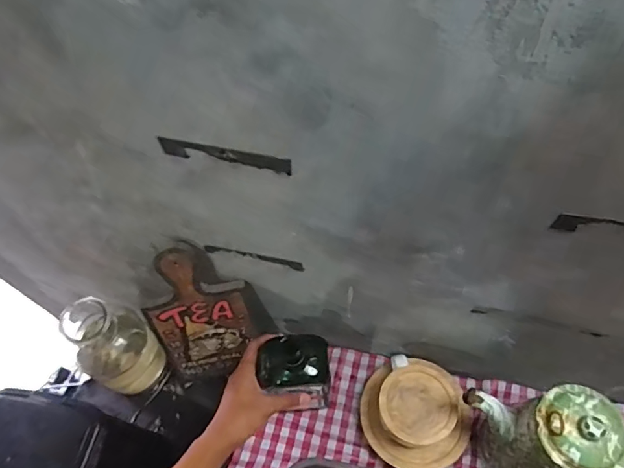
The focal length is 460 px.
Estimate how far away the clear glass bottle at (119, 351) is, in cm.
65.7
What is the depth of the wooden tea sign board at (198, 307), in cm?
63.6
